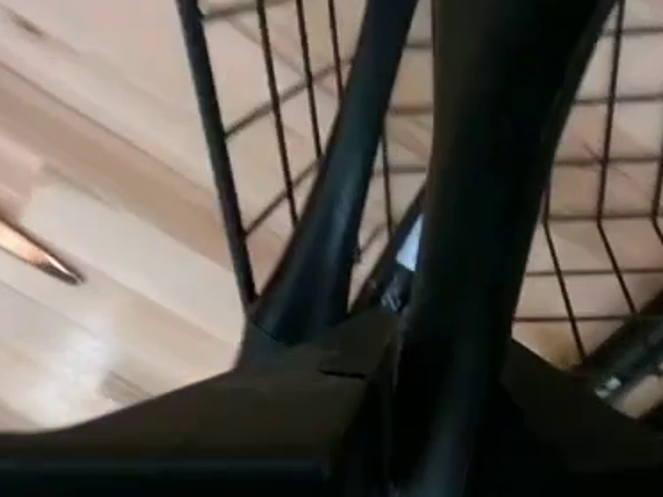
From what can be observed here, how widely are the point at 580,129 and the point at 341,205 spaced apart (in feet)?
0.504

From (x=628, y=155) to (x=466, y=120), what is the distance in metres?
0.220

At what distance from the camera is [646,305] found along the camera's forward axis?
0.920 feet

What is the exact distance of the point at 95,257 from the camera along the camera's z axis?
0.322m

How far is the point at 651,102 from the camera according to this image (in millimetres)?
236

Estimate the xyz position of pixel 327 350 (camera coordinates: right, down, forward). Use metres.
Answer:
(0.000, 0.015, 0.084)

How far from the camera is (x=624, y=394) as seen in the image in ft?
0.950

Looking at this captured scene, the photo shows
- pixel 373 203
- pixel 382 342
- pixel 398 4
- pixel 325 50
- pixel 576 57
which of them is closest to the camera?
pixel 576 57

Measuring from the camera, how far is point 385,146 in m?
0.263

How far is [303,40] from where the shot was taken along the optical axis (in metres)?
0.249

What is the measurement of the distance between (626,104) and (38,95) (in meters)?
0.269

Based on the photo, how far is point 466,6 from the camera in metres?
0.062

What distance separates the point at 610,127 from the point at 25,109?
272mm

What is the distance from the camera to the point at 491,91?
0.201 feet

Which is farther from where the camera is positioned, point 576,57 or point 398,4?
point 398,4

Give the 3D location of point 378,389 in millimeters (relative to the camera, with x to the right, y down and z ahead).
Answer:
(6, 17, 70)

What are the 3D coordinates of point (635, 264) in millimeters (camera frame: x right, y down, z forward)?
(148, 8, 272)

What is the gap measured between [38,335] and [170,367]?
80 mm

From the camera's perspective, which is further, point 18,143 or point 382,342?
point 18,143

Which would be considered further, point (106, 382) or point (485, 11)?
point (106, 382)

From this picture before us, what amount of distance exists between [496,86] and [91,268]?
0.305 metres

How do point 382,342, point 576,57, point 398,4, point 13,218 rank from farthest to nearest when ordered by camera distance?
point 13,218 > point 398,4 > point 382,342 > point 576,57

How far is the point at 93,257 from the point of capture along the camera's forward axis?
322 millimetres
